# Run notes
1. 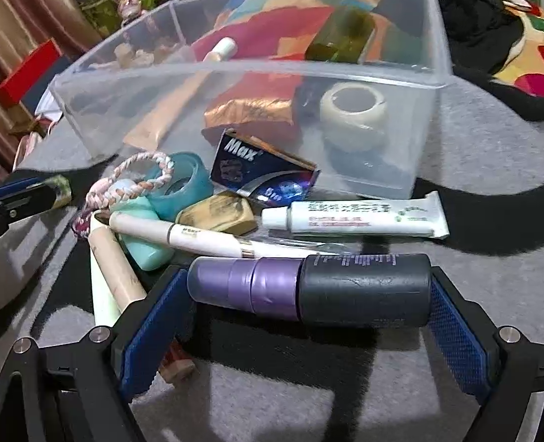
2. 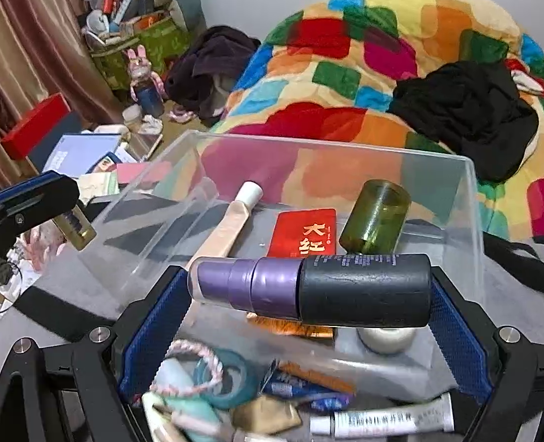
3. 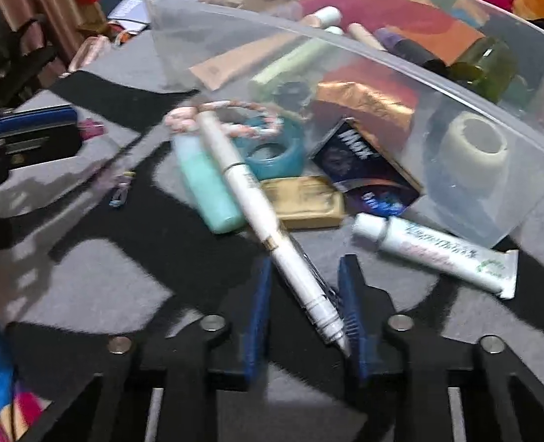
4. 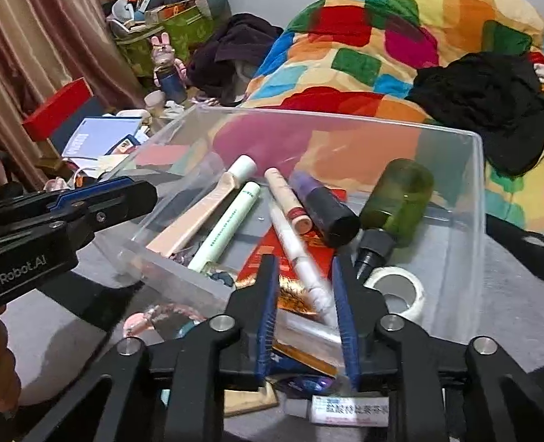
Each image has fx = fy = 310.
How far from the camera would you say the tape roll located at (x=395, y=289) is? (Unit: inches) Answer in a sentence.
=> That's 6.6 in.
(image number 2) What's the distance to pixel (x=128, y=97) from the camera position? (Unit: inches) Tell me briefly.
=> Roughly 66.6 in from the viewpoint.
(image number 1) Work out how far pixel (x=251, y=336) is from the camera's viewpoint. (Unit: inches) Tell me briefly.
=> Somewhere near 4.8 in.
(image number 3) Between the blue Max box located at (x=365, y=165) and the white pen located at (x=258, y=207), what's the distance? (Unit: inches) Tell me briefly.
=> Best guess: 1.9 in.
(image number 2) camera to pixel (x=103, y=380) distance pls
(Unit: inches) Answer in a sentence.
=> I'd say 2.3 in.
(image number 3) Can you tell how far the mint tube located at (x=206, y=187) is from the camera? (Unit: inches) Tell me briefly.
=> About 5.6 in from the camera.
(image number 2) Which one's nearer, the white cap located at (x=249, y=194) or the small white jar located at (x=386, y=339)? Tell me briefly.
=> the small white jar
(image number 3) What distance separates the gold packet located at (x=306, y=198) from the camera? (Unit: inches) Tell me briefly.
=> About 5.4 in from the camera.
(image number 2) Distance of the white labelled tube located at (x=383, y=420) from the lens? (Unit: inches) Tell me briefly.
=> 5.5 in.
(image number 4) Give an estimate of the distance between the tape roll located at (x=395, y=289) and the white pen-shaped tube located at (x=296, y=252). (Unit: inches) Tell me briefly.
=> 2.6 in
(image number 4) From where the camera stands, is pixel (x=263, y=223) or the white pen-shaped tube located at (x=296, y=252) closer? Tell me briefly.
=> Should be the white pen-shaped tube located at (x=296, y=252).
